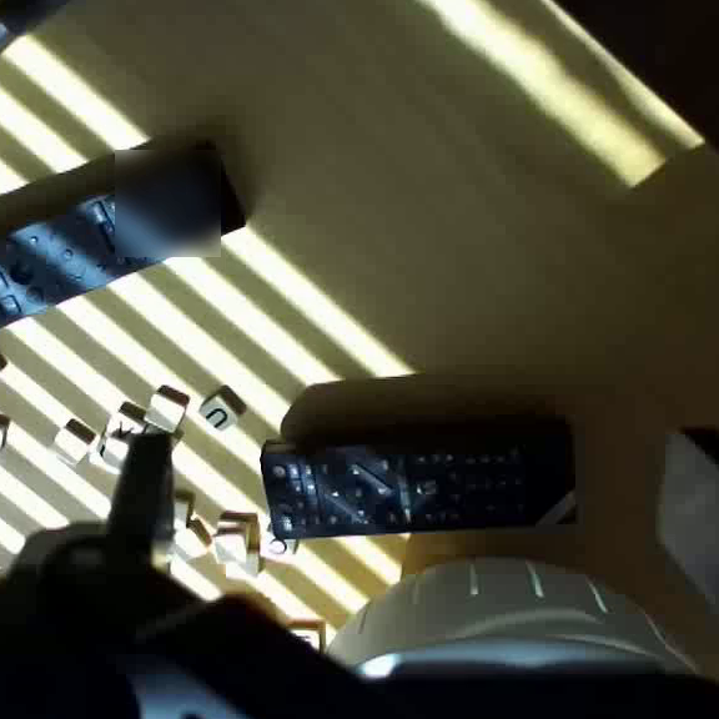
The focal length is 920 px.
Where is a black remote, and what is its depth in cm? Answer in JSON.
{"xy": [464, 473], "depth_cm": 46.7}
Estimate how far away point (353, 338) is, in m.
0.479
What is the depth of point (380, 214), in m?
0.451
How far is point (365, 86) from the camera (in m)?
0.428
